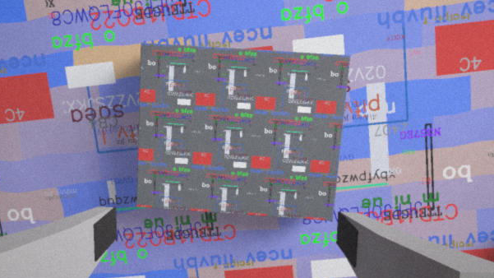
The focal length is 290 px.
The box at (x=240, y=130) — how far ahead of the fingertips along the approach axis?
roughly 18.7 centimetres
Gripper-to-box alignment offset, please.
right by 1.0 centimetres, up by 2.5 centimetres
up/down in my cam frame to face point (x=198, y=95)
up
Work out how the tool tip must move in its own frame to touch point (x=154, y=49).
left by 8.0 centimetres, up by 10.8 centimetres, forward by 18.7 centimetres
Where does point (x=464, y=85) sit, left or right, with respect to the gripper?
right
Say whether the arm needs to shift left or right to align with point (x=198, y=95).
left
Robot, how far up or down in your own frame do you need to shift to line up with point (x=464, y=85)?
up by 7.4 centimetres
